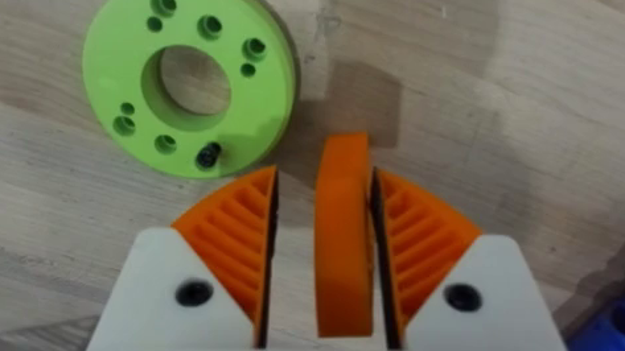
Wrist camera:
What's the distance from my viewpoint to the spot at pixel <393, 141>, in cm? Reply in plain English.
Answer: The spot at pixel <393, 141> lies at roughly 24.6 cm from the camera.
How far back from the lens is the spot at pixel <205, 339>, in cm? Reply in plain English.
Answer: The distance between the lens and the spot at pixel <205, 339> is 13.0 cm.
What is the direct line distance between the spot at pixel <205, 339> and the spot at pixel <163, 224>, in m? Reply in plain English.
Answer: A straight line from the spot at pixel <205, 339> to the spot at pixel <163, 224> would be 0.153 m long.
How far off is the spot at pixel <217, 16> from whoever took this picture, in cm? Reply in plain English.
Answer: From where the picture was taken, the spot at pixel <217, 16> is about 19.8 cm away.
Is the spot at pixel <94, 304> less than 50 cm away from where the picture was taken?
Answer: Yes
